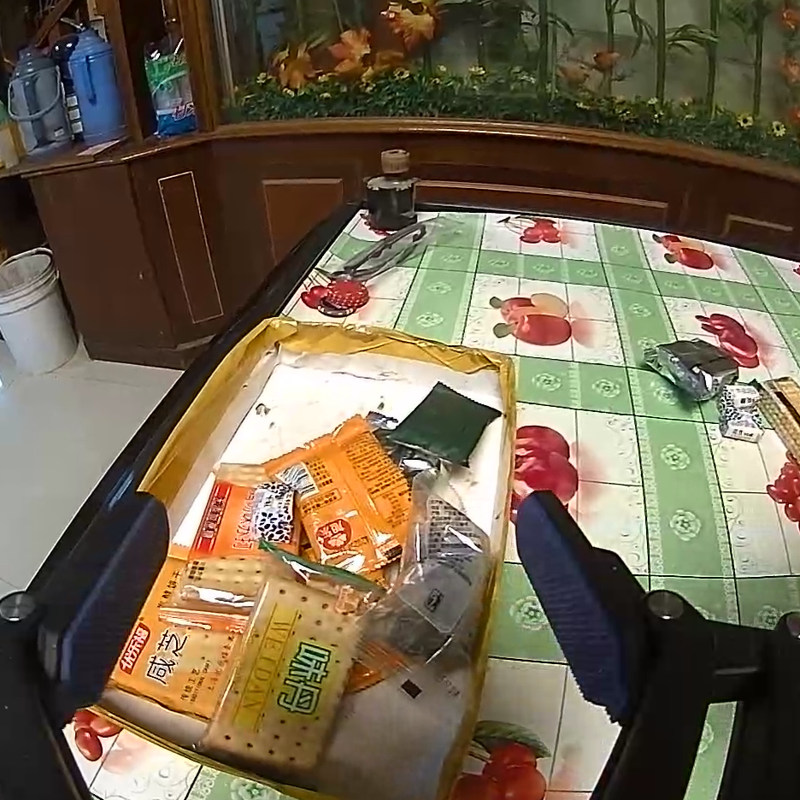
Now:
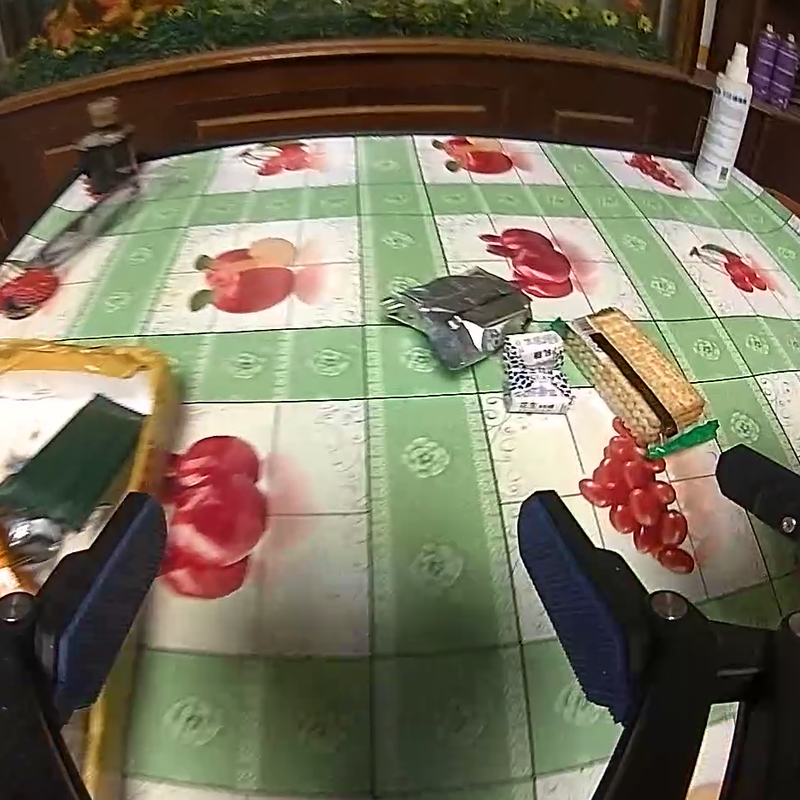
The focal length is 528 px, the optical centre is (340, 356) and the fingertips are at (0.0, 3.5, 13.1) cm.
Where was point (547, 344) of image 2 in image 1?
[749, 394]
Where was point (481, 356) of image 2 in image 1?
[706, 397]
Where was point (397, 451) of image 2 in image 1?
[658, 451]
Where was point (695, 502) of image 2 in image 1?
out of view
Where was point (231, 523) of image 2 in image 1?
[553, 483]
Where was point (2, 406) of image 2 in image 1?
[343, 380]
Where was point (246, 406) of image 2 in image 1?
[552, 408]
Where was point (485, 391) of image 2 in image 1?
[708, 421]
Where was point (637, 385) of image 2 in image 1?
out of view
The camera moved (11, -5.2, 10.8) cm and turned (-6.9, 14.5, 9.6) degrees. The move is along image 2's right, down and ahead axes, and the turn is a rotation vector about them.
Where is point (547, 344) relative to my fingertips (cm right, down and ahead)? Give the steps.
In image 1: (749, 394)
Lens distortion: too large to triangulate
Depth by eye ≈ 27.3 cm
Right of the camera ≈ 11.3 cm
Down from the camera ≈ -0.6 cm
From the fingertips = (right, down, depth) − fingertips = (11.3, -0.6, 27.3) − (0.0, 3.5, 13.1) = (11.3, -4.1, 14.2) cm
Is that point where the fingertips would close? no
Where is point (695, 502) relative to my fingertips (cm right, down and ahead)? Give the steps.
In image 1: out of view, so can't triangulate
Depth by eye ≈ 21.6 cm
Right of the camera ≈ 18.0 cm
Down from the camera ≈ 7.4 cm
From the fingertips = (right, down, depth) − fingertips = (18.0, 7.4, 21.6) − (0.0, 3.5, 13.1) = (18.0, 3.9, 8.5) cm
Is that point where the fingertips would close? no
